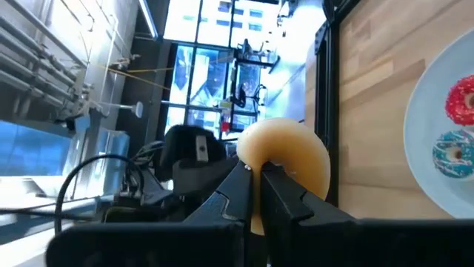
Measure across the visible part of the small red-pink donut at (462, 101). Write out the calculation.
Physical span ≈ 4.3 cm
Opposite edges: (459, 80), (459, 124)
Span in pixels = 124 - 80 = 44 px
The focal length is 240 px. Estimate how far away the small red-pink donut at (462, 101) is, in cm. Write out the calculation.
Distance from the camera = focal length * physical span / span in pixels = 240 * 4.3 / 44 = 23.5 cm
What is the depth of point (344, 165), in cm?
44.7
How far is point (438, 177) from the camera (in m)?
0.250
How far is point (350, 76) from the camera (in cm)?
45.4
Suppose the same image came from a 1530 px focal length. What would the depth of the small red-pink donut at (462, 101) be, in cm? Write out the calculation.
Distance from the camera = focal length * physical span / span in pixels = 1530 * 4.3 / 44 = 149.5 cm
